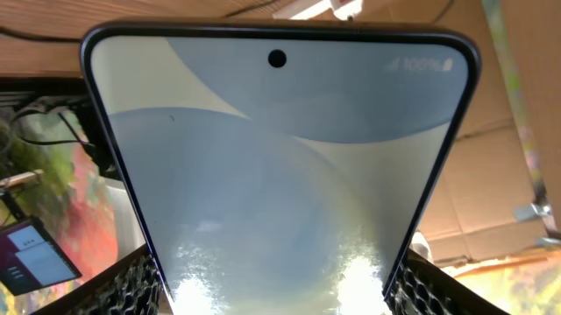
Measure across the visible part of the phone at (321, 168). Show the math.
Actual size ≈ 7.8 cm
Edge pixels: (119, 168), (440, 168)
Size in the image = 440 − 119 = 321 px
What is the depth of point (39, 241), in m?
1.194
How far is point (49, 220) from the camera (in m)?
1.318
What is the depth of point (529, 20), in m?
0.639
